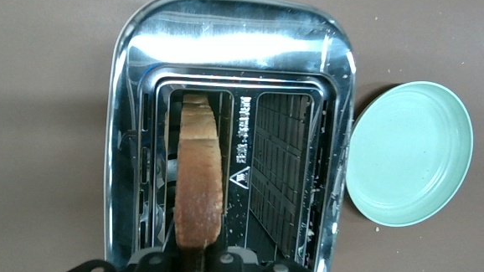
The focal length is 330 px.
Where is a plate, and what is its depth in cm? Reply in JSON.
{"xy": [410, 151], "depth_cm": 44.5}
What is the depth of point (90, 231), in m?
0.366
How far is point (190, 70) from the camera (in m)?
0.178
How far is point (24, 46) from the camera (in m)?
0.320
